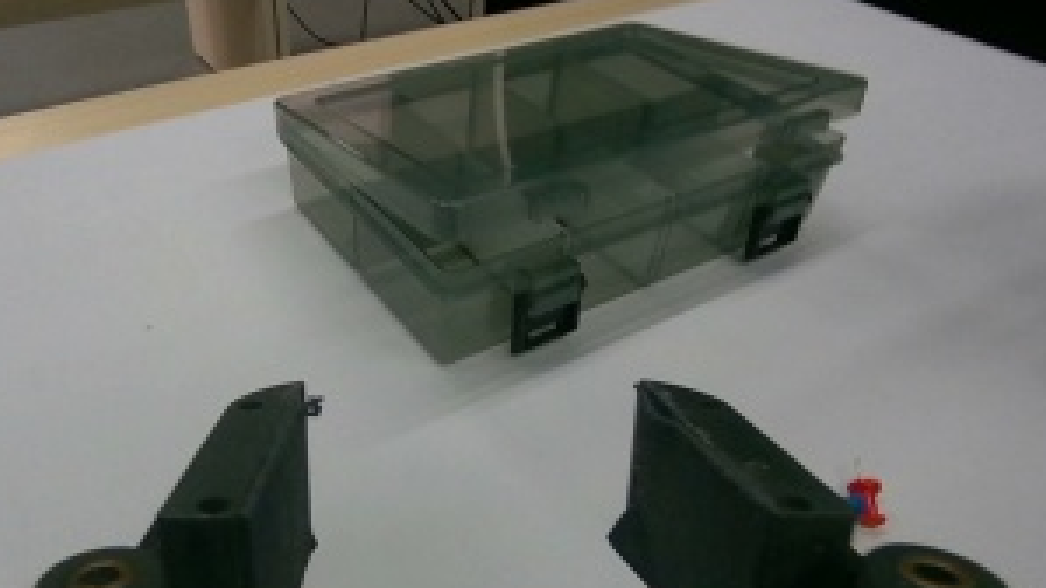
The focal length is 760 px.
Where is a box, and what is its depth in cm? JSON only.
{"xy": [523, 204], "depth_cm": 27.5}
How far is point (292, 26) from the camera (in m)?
2.220
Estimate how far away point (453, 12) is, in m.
1.999
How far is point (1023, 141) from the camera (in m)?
0.412
